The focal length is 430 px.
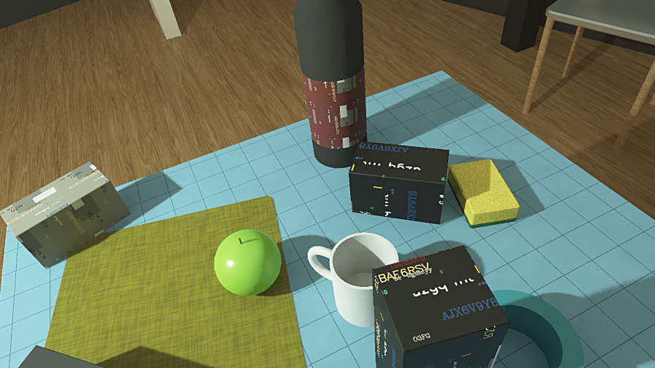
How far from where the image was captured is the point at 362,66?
0.589m

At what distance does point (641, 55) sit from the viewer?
2156 mm

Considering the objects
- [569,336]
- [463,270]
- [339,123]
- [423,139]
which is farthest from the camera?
[423,139]

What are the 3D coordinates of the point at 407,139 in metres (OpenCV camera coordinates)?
(0.132, -0.073, 0.714)

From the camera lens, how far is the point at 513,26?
2.231 m

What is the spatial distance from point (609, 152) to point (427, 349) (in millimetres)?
1759

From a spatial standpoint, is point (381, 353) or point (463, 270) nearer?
point (463, 270)

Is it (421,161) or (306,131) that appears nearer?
(421,161)

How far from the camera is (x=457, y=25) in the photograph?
2560 mm

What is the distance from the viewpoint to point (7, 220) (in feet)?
1.850

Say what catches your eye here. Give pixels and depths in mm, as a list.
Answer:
- sponge (482,193): 572 mm
- box (65,214): 576 mm
- mug (355,271): 531 mm

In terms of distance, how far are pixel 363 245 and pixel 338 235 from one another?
93 millimetres

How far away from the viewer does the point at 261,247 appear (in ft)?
1.629

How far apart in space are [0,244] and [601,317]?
1.938 metres

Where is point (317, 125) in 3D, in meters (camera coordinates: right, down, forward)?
(-0.014, -0.085, 0.636)

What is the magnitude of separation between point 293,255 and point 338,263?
93 mm

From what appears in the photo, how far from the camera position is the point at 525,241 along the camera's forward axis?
0.550 metres

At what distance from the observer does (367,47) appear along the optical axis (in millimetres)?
2480
